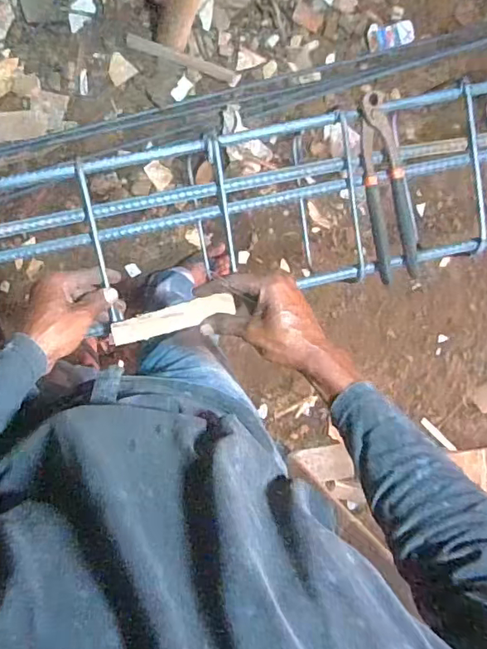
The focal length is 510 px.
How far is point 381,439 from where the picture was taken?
0.483 m

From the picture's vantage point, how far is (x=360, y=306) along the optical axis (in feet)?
4.667

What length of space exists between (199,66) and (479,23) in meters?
0.762

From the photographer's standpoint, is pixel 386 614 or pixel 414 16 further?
pixel 414 16

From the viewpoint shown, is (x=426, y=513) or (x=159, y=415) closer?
(x=159, y=415)

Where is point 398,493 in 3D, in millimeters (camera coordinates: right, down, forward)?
(131, 147, 469)

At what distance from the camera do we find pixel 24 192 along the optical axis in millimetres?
1244

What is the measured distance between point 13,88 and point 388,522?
4.266 ft

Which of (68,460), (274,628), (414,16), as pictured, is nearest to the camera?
(274,628)

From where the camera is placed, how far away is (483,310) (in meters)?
1.462

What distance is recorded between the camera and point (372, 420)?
494 mm

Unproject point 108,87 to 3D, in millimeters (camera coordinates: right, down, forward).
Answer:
(-354, -614, 1267)

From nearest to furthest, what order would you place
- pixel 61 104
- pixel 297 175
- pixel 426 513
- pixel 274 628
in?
pixel 274 628 → pixel 426 513 → pixel 297 175 → pixel 61 104

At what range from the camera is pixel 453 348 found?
146.4 centimetres

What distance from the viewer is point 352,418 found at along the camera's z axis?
1.649 feet

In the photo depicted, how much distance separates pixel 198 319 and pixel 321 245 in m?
0.871

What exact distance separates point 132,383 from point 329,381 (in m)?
0.194

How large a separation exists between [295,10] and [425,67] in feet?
1.218

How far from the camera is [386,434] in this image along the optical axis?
0.485 m

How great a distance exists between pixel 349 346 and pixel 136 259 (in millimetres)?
616

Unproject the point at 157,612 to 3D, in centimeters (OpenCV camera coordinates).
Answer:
(-4.0, 13.2, 23.0)

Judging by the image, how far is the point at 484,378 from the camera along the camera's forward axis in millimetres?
1479
